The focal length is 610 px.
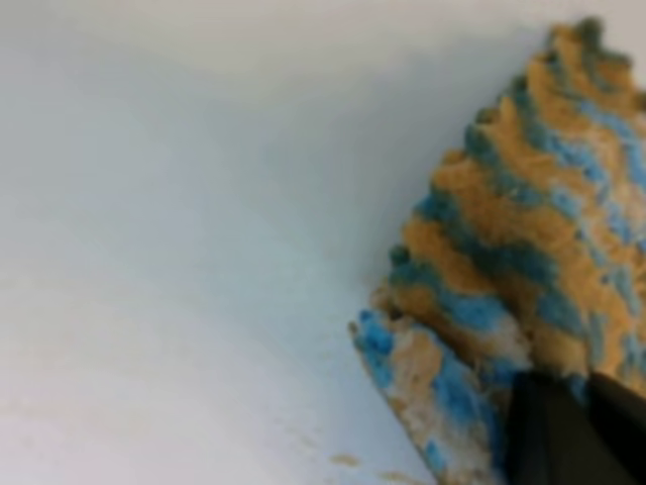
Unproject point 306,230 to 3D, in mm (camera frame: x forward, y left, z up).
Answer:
(182, 2, 9)

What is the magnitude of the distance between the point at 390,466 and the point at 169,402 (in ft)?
0.228

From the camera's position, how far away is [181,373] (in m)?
0.184

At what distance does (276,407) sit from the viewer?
0.609 ft

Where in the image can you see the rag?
(506, 253)

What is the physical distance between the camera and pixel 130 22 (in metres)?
0.173

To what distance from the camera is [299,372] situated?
0.185 metres

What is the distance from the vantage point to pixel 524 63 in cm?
17.9

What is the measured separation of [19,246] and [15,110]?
0.038 metres

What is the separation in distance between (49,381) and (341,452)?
8.9 centimetres

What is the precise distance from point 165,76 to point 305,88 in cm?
4.0

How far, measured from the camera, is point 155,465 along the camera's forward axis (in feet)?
0.609

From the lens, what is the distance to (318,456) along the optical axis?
0.615 ft

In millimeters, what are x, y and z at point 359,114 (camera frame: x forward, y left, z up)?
(179, -14, 42)

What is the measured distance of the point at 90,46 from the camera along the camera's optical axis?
17.4 cm
